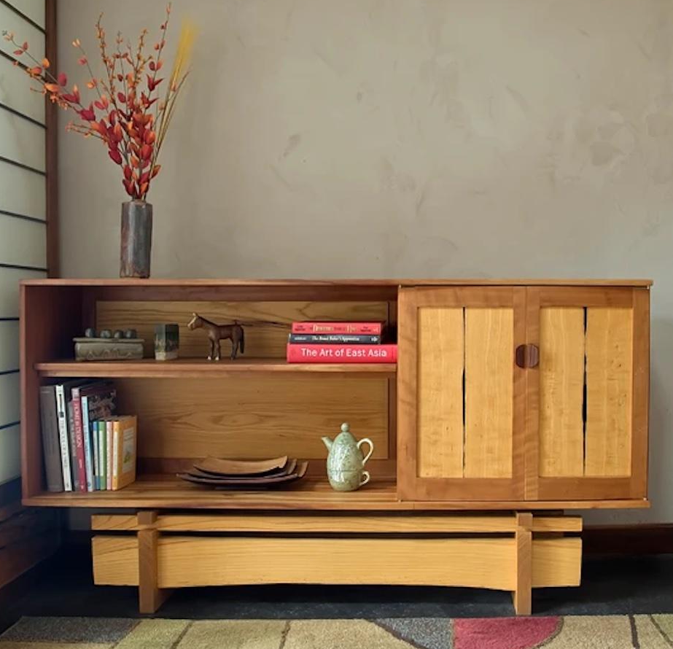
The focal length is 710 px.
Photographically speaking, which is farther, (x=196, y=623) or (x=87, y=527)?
(x=87, y=527)

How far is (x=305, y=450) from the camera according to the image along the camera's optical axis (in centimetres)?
235

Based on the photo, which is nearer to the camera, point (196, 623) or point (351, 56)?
point (196, 623)

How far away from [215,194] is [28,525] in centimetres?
121

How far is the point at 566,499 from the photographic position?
196 centimetres

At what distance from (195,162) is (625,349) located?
4.85 feet

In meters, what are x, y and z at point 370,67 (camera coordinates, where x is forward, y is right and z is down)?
(2.39, 0.11, -0.86)

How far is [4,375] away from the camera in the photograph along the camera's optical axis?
2102 mm

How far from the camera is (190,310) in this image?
2.35 m

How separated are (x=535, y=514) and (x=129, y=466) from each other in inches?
47.6

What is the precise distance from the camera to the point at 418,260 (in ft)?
7.87

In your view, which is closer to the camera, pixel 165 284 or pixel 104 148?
pixel 165 284

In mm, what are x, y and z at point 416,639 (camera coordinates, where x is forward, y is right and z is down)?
(1813, 205, 805)

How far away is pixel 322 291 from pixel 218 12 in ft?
3.27

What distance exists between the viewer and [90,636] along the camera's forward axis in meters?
1.84

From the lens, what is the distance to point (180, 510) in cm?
205

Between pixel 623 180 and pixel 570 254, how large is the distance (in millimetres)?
307

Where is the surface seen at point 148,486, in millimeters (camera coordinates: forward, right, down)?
(2139, -567, 487)

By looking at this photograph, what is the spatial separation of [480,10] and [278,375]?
1.39m

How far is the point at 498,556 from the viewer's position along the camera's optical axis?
198 centimetres

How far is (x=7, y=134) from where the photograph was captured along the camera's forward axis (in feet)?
6.94
